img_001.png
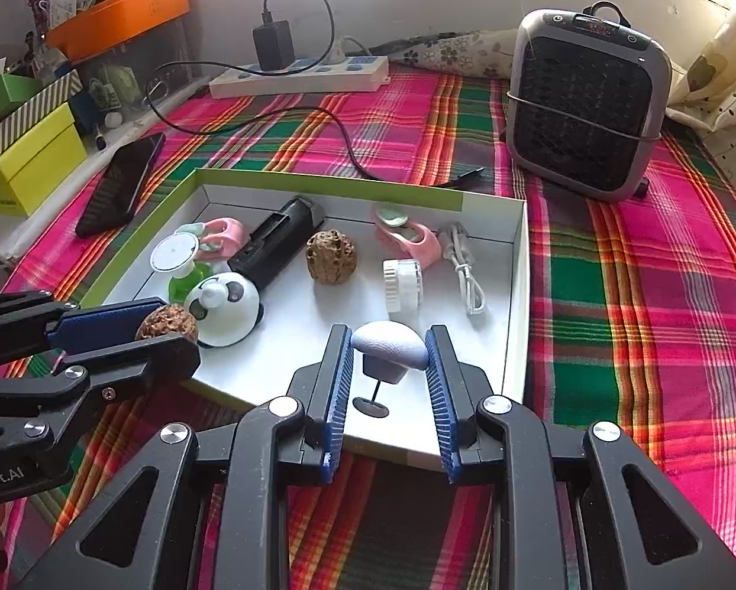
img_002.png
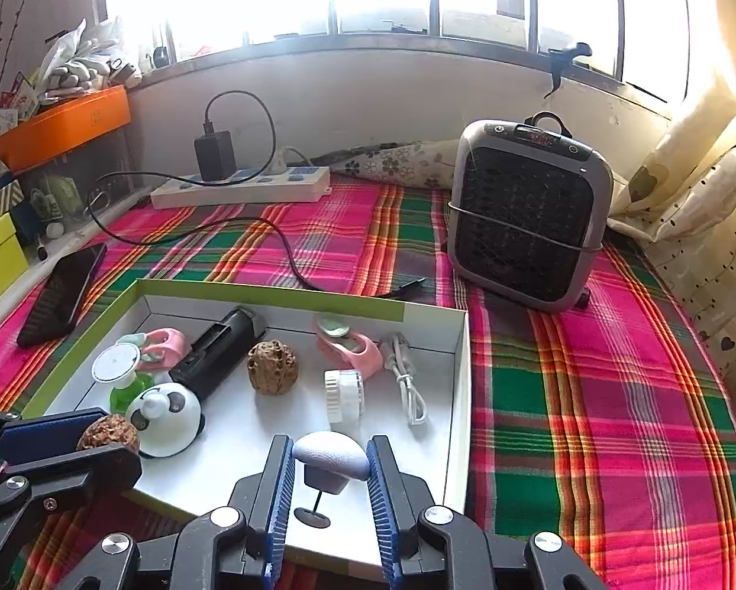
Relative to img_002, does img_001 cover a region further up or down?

down

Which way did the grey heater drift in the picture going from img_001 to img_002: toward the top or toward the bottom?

toward the bottom

